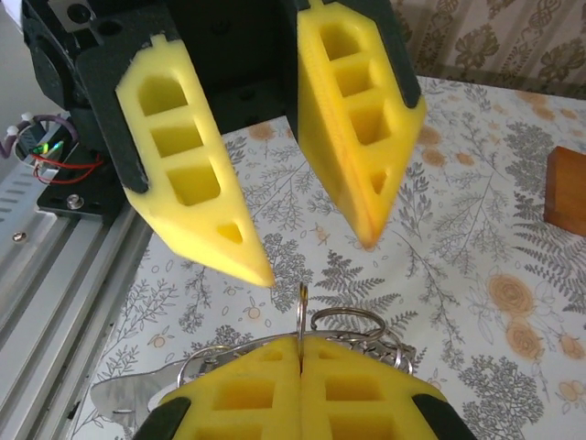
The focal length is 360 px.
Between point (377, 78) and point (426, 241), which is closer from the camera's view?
point (377, 78)

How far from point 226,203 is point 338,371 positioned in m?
0.045

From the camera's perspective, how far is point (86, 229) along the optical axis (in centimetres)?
31.4

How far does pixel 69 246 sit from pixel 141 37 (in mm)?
271

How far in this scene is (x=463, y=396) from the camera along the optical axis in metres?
0.256

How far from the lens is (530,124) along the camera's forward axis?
1.582 ft

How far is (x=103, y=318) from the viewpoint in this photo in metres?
0.277

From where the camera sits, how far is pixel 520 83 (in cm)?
60.9

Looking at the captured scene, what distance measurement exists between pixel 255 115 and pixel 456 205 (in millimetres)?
295

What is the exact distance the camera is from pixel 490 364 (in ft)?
0.893

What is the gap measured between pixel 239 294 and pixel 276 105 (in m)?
0.183

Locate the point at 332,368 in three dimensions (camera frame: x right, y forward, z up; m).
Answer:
(0.008, 0.073, -0.030)

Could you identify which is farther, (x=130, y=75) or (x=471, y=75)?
(x=471, y=75)

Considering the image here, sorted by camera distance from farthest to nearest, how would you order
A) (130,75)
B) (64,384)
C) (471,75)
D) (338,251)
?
1. (471,75)
2. (338,251)
3. (64,384)
4. (130,75)

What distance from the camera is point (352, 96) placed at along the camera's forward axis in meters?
0.094

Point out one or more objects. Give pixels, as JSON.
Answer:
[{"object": "keyring", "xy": [301, 304]}]

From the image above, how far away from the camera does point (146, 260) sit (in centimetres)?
30.0

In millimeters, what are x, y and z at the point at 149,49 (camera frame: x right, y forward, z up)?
(-37, 90, 43)
